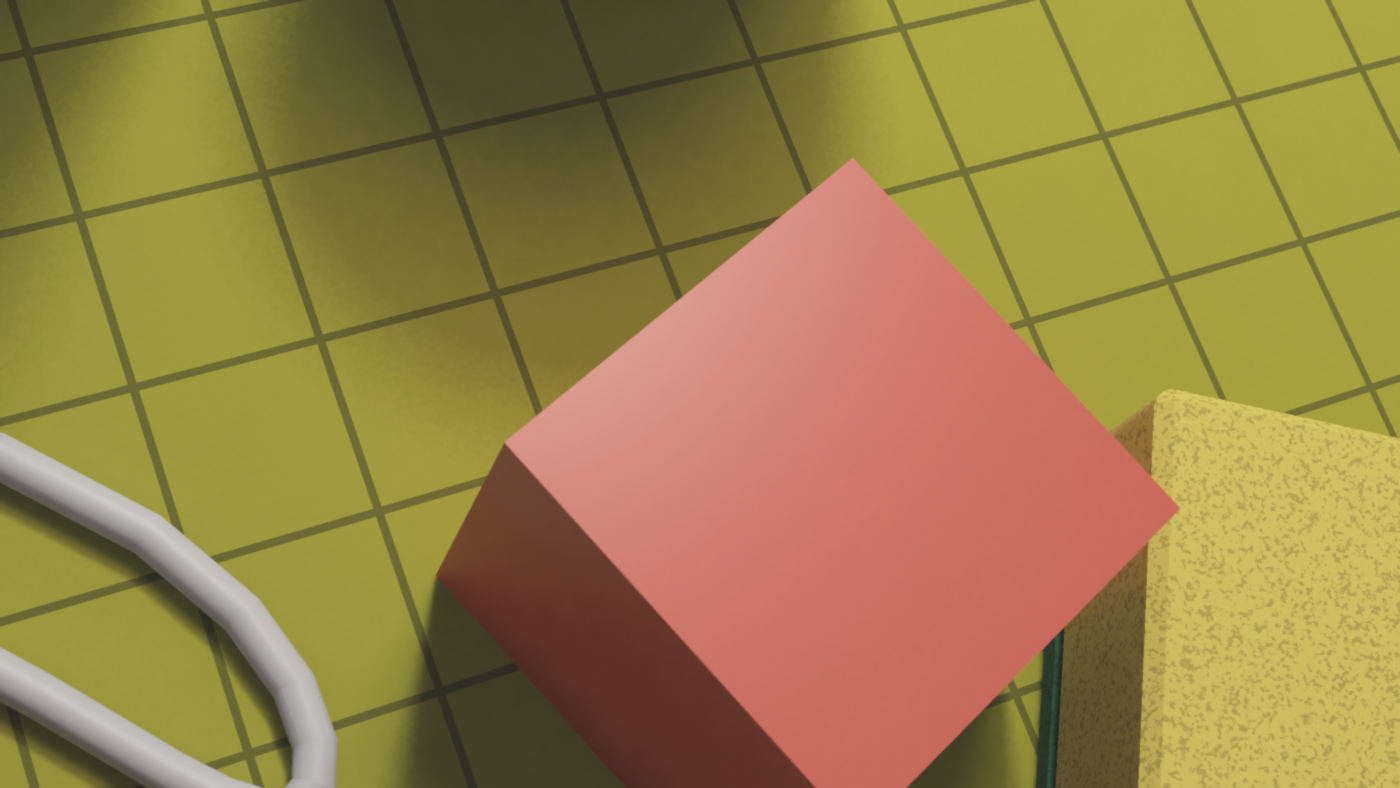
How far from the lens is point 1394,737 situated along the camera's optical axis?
26.5 centimetres

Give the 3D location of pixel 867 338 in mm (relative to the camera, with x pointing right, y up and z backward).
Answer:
(20, 6, -241)

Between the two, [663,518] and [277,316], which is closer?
[663,518]

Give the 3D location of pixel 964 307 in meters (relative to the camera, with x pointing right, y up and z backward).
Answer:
(0.031, 0.010, -0.246)

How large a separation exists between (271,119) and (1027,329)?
0.380 ft

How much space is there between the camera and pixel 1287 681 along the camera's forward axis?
0.264m

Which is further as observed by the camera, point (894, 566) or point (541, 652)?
point (541, 652)

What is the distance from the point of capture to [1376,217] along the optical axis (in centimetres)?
33.7

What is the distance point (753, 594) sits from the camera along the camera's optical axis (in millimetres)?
227

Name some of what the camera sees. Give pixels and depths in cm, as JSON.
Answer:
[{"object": "cube", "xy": [800, 516], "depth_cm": 23.2}]

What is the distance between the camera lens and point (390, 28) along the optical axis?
0.996 feet

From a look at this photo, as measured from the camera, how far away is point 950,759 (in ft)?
0.942

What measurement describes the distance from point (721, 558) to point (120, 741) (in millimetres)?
82

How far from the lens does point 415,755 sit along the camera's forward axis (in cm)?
26.9

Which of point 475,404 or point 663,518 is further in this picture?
point 475,404

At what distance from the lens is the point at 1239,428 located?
27.5cm

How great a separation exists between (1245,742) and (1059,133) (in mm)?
109

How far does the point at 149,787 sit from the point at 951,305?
0.115 metres
